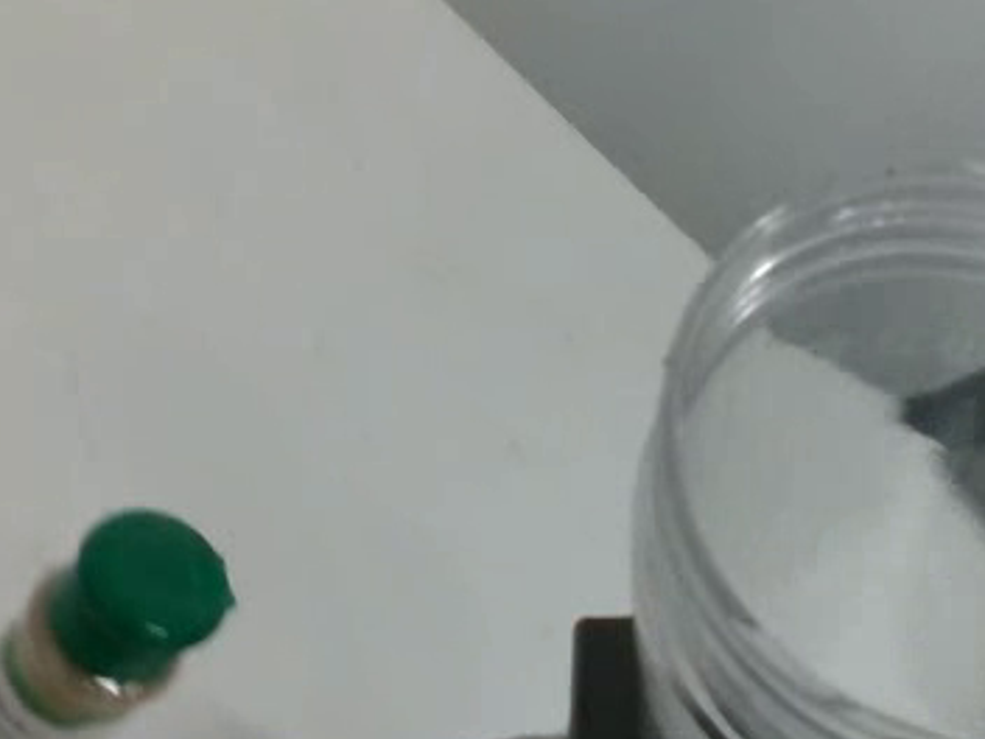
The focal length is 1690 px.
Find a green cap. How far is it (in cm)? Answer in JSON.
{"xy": [146, 589], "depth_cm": 38.2}
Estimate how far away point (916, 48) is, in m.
1.066
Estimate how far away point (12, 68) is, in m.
0.590
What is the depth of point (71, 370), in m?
0.536
